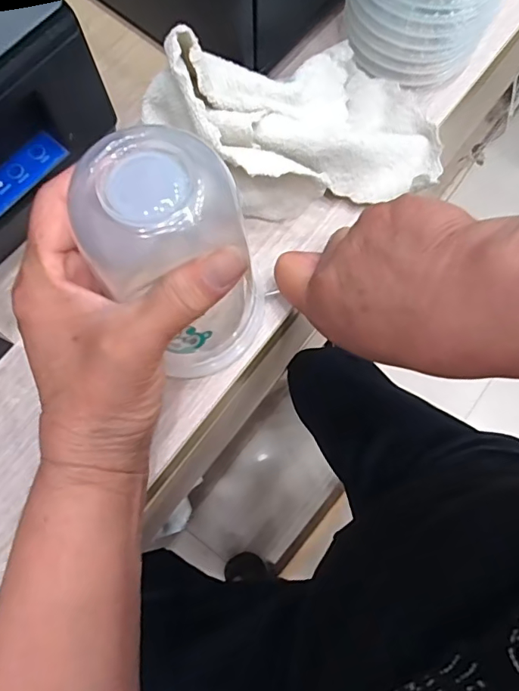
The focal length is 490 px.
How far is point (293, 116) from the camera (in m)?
0.230
